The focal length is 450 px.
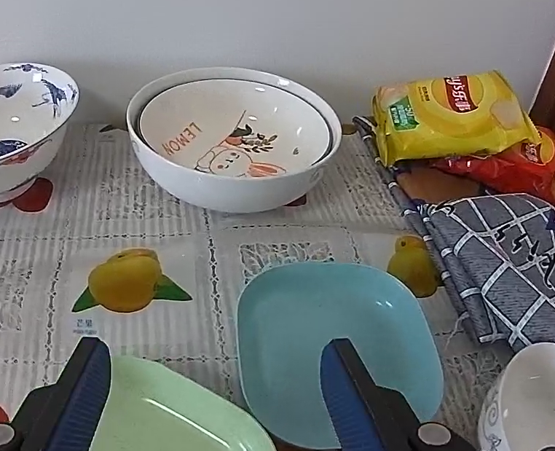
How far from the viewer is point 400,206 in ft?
1.47

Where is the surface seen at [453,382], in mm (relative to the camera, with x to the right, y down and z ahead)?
(139, 119, 314)

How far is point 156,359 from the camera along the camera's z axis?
0.29 meters

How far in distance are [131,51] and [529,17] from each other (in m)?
0.54

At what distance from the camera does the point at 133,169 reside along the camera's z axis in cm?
42.6

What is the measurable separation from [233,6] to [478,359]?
415mm

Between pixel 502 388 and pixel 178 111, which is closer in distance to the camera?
pixel 502 388

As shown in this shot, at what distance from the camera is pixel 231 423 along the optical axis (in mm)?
237

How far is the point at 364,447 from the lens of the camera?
0.08m

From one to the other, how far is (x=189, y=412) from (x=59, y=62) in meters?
0.39

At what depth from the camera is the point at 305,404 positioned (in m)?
0.28

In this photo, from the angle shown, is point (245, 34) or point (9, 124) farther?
point (245, 34)

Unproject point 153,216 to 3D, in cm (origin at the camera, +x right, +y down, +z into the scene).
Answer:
(-10.8, -0.8, 38.2)

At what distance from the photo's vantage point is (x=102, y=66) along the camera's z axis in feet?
1.45

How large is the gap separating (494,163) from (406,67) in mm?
171

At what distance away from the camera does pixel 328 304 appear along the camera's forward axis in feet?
1.11

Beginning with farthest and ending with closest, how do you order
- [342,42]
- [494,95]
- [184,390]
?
[342,42]
[494,95]
[184,390]

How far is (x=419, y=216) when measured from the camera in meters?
0.43

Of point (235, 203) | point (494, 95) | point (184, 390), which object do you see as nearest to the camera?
point (184, 390)

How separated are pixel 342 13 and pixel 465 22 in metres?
0.18

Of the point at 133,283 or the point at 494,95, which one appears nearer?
the point at 133,283

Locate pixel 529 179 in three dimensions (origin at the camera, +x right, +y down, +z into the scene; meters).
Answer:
(0.292, -0.053, 0.458)
